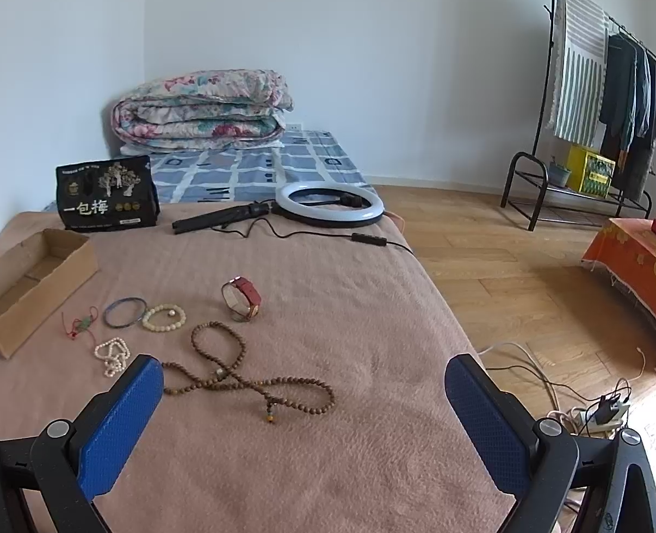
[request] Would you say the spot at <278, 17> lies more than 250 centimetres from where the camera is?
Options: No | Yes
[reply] No
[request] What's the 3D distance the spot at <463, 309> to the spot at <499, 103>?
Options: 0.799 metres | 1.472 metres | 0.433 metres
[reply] 1.472 metres
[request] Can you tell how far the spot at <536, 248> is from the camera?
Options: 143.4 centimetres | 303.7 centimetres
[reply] 143.4 centimetres
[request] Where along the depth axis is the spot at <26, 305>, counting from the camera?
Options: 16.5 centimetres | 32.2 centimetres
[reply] 32.2 centimetres
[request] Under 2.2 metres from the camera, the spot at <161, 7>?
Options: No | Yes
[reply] Yes
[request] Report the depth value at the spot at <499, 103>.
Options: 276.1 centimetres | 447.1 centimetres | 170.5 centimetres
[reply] 170.5 centimetres
